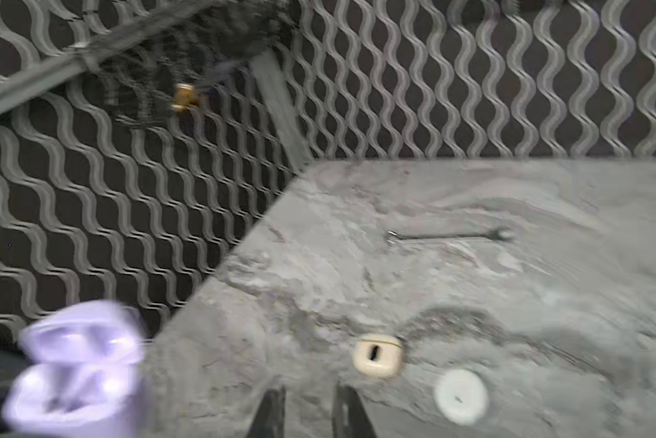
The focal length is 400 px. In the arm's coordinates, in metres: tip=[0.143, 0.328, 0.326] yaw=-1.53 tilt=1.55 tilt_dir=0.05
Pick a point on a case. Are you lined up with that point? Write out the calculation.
Case: at (78, 393)
Where the gripper would land if lowered vertically: below the picture
Offset right in the picture ≈ -0.092 m
Offset up in the picture ≈ 0.036 m
Picture right, in the arm's axes = (cos(yaw), sin(yaw)) = (cos(-1.53), sin(-1.53)) = (0.041, -0.999)
Picture up, in the arm's axes = (-sin(yaw), cos(yaw)) = (0.999, 0.041)
Move = offset right × picture right + offset up × picture up = -0.092 × (0.041, -0.999) + 0.036 × (0.999, 0.041) = (0.032, 0.093) m
Goal = tip + move = (0.143, 0.328) + (0.032, 0.093) = (0.175, 0.421) m
Length of the move = √(0.032² + 0.093²) = 0.098 m
Lined up (within 0.02 m)? 0.098 ≥ 0.02, so no
